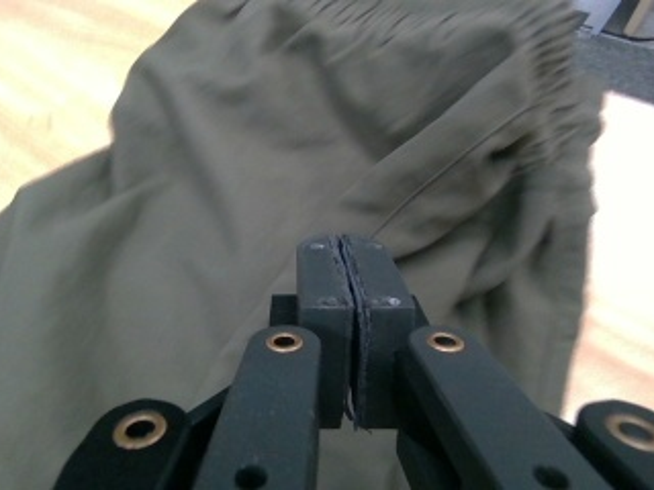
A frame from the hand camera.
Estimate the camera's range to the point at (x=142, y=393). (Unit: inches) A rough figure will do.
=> About 6 in.
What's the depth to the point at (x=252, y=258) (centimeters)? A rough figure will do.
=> Roughly 18 cm.
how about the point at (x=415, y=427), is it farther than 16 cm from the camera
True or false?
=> False.
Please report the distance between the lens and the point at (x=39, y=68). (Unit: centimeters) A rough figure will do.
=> Approximately 28 cm.
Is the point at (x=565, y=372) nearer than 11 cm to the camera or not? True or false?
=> False.
